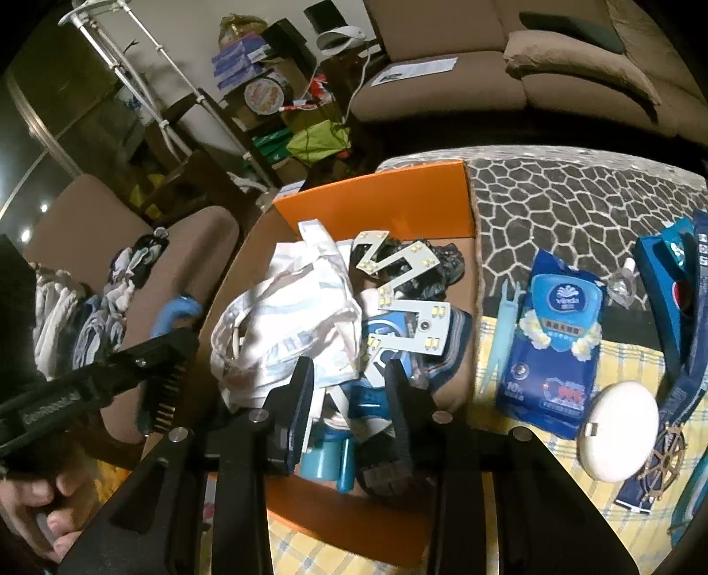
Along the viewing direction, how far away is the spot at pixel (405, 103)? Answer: 27.5 in
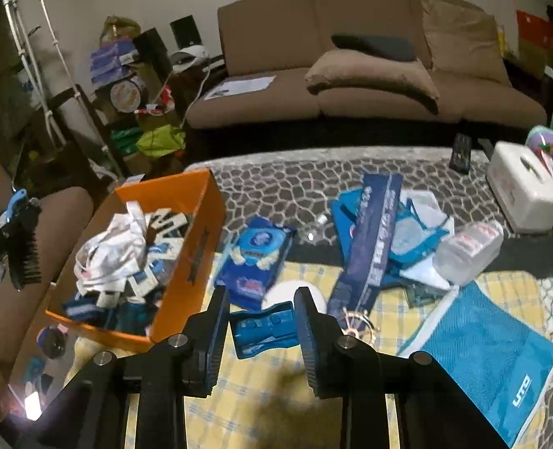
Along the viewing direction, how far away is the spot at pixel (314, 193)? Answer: 18.6 in
